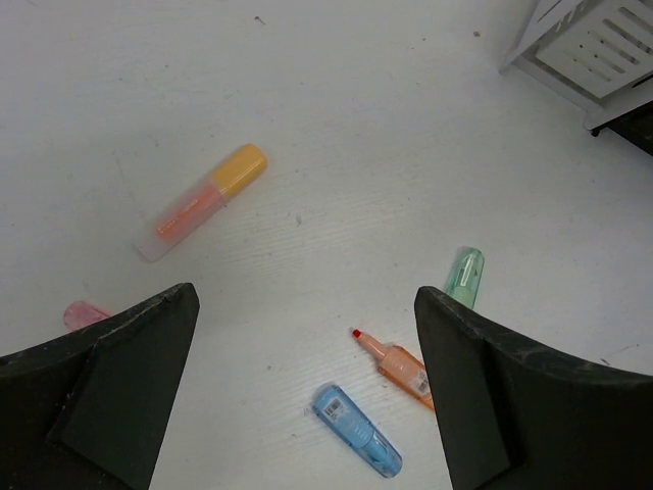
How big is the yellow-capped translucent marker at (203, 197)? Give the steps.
Real size ~ 12.0 cm
Edges: (140, 251), (260, 151)
Size in the image = sqrt((260 - 140)**2 + (251 - 151)**2) = 156 px
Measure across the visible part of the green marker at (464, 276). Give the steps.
Real size ~ 2.6 cm
Edges: (450, 273), (480, 280)
Size in the image = sqrt((480 - 450)**2 + (280 - 273)**2) = 31 px
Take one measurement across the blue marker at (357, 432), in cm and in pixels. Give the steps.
Real size ~ 2.3 cm
Edges: (347, 442), (369, 421)
Size in the image = sqrt((369 - 347)**2 + (442 - 421)**2) = 30 px
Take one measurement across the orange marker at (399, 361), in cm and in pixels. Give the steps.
Real size ~ 2.6 cm
Edges: (388, 378), (407, 352)
Size in the image = sqrt((407 - 388)**2 + (378 - 352)**2) = 32 px
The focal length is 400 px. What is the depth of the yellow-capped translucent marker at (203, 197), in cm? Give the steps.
Distance = focal length * real size / size in the image = 400 * 12.0 / 156 = 30.8 cm
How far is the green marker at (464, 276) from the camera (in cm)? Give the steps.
Distance = focal length * real size / size in the image = 400 * 2.6 / 31 = 33.5 cm
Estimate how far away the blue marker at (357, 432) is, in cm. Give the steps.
Distance = focal length * real size / size in the image = 400 * 2.3 / 30 = 30.7 cm
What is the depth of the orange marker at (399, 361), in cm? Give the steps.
Distance = focal length * real size / size in the image = 400 * 2.6 / 32 = 32.5 cm
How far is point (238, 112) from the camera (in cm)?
33.1
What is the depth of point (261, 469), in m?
0.300
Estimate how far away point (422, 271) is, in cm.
34.2
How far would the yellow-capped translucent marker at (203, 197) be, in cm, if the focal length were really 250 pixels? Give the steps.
Distance = focal length * real size / size in the image = 250 * 12.0 / 156 = 19.2 cm
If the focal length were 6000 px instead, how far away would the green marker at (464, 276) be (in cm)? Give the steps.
Distance = focal length * real size / size in the image = 6000 * 2.6 / 31 = 503.2 cm
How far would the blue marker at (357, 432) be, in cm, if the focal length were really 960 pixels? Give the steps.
Distance = focal length * real size / size in the image = 960 * 2.3 / 30 = 73.6 cm
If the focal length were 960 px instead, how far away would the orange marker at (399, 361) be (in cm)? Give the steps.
Distance = focal length * real size / size in the image = 960 * 2.6 / 32 = 78.0 cm
